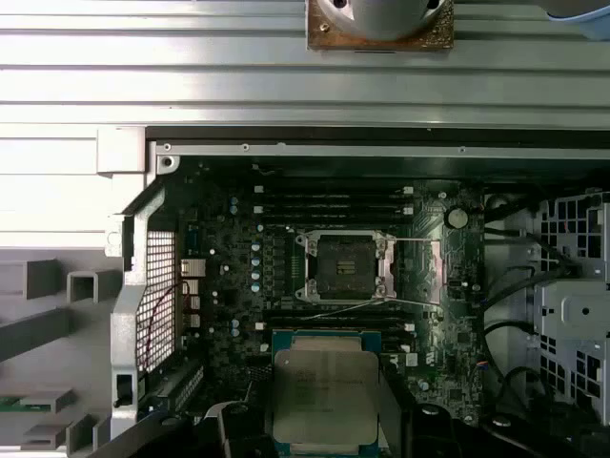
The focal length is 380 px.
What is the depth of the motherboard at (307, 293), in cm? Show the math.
Real size ≈ 30.0 cm
Endpoints: (183, 289), (480, 299)
Apparent size = √((480 - 183)² + (299 - 289)²) = 297 px
Distance from the camera = focal length · real size / apparent size = 380 · 30.0 / 297 = 38.4 cm
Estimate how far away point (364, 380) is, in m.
0.15
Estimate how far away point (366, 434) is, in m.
0.15
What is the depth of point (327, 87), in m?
0.41
